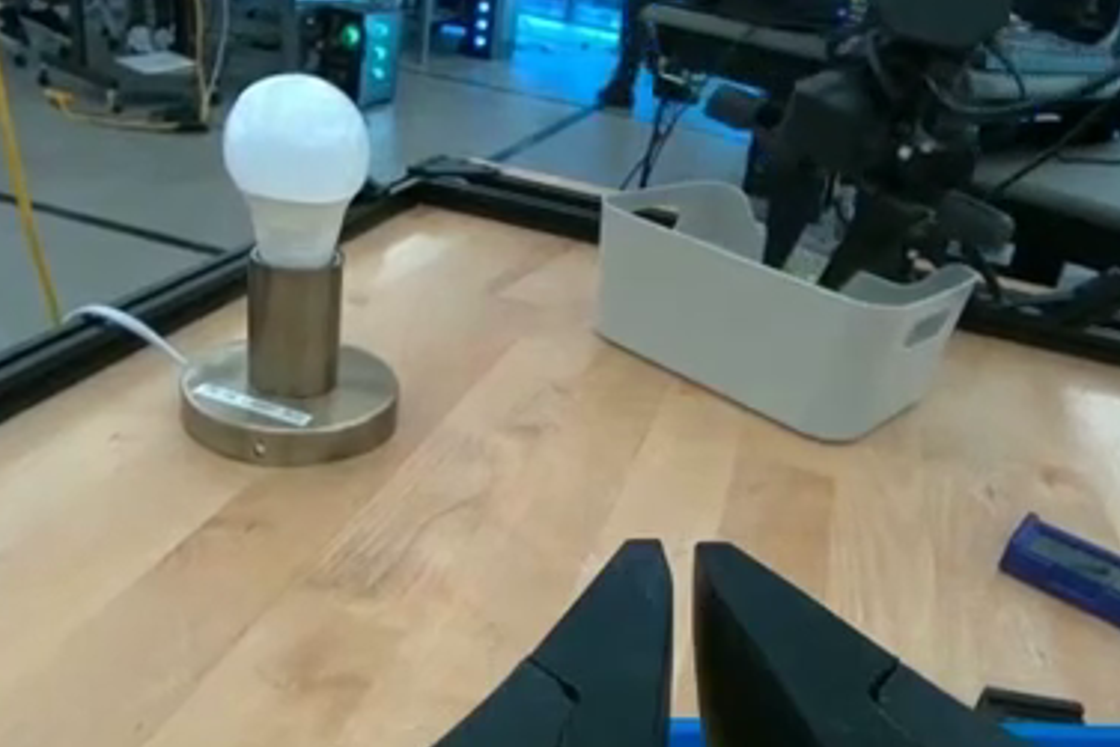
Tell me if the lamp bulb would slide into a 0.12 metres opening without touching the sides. yes
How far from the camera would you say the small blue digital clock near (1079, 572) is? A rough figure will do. 0.41 metres
